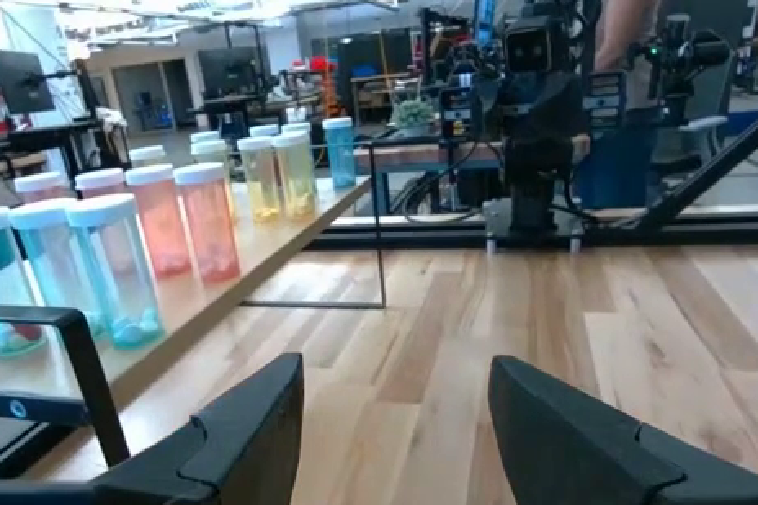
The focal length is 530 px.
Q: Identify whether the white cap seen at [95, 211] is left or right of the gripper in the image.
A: left
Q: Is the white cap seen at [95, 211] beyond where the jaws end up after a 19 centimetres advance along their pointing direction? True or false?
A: false
